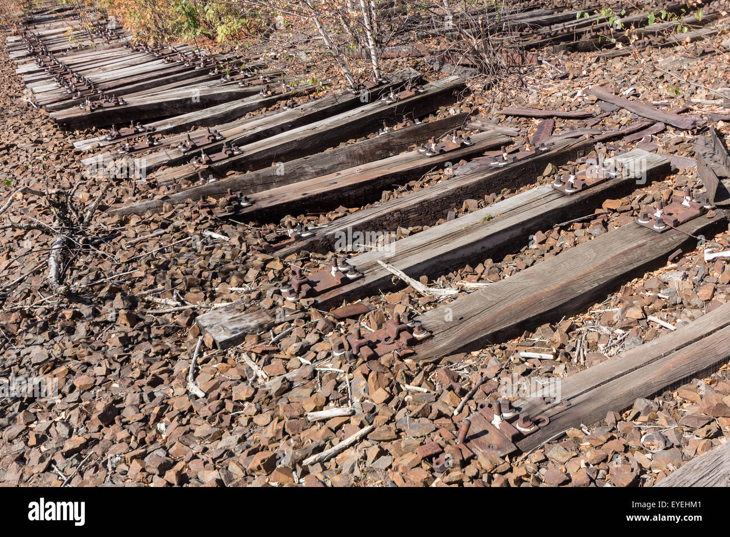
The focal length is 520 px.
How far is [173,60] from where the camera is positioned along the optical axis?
9086mm

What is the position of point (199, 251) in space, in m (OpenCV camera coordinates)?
(-1.24, -0.13, 3.93)

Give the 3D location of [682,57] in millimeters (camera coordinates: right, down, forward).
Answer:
(3928, -2608, 6473)

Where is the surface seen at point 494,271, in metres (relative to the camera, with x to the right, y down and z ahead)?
(0.91, 0.02, 3.68)

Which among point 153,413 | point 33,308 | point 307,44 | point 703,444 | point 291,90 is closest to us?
point 703,444

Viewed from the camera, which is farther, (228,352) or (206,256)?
(206,256)

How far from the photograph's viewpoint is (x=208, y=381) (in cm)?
286

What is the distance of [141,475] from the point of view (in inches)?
93.5

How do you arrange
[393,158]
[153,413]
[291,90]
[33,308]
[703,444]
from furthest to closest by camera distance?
1. [291,90]
2. [393,158]
3. [33,308]
4. [153,413]
5. [703,444]

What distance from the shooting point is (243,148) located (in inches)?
221

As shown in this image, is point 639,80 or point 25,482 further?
point 639,80

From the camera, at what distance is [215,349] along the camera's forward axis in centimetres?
309

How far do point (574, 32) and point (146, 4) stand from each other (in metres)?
9.40

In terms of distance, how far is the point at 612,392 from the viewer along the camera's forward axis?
2449 millimetres

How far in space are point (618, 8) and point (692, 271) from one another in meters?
7.91

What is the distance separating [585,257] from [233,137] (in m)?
4.07

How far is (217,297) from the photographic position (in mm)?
3508

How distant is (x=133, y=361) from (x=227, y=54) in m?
7.33

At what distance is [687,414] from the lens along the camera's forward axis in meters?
2.37

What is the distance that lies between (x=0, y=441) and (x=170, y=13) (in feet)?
36.7

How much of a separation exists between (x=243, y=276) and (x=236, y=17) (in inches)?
350

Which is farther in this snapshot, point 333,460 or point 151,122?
point 151,122

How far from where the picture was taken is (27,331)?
11.0 ft
